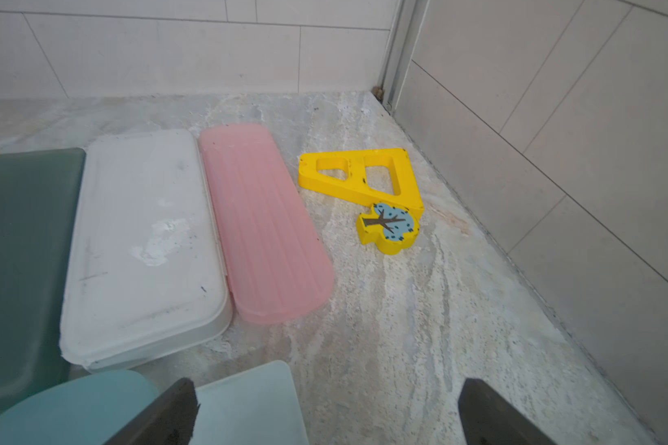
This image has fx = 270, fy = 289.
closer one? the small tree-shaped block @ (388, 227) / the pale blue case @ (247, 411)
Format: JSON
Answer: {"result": "pale blue case"}
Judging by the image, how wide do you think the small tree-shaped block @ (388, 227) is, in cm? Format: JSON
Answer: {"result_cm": 5.3}
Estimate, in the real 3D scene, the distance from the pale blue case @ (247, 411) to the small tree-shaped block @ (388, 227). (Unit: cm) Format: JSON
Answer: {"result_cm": 16.7}
